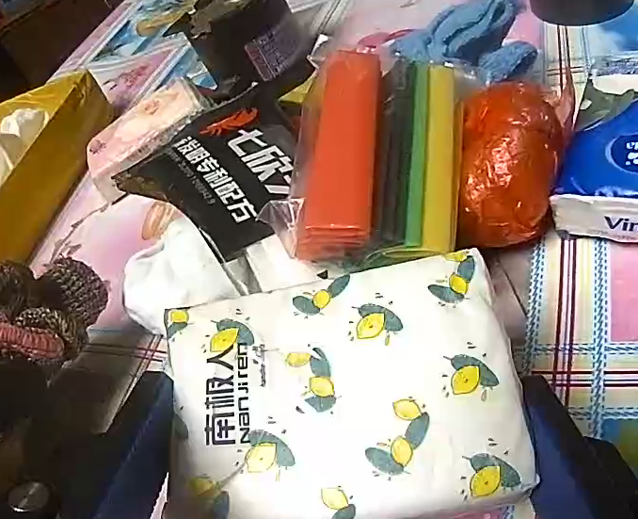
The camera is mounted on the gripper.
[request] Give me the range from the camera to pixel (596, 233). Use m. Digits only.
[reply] 0.16
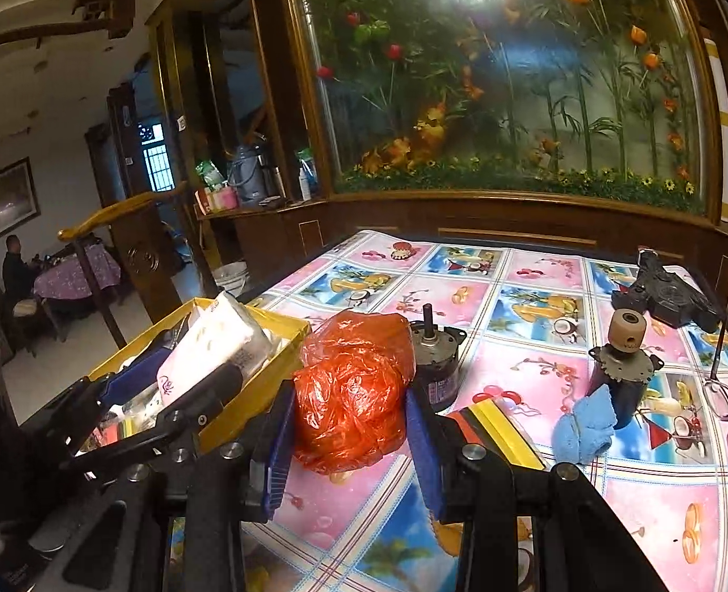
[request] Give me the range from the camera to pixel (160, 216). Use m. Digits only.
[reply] 3.17
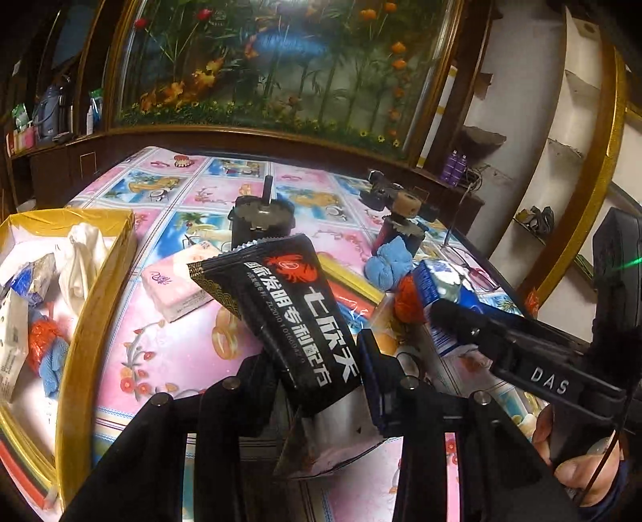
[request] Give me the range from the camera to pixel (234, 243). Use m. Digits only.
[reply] 0.23
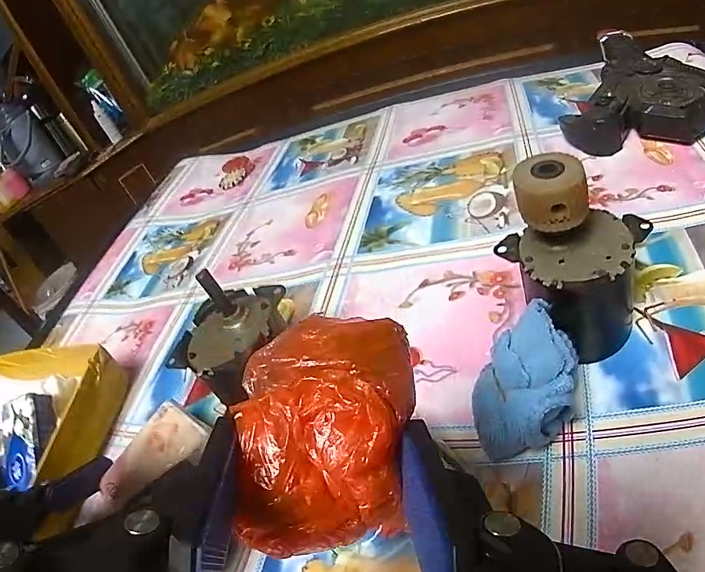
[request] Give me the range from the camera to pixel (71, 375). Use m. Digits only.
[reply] 0.36
